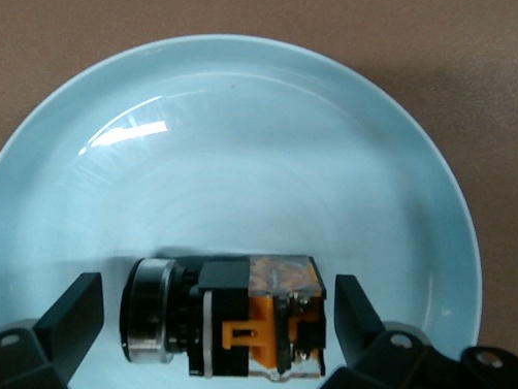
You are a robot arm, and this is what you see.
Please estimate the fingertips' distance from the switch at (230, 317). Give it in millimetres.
39
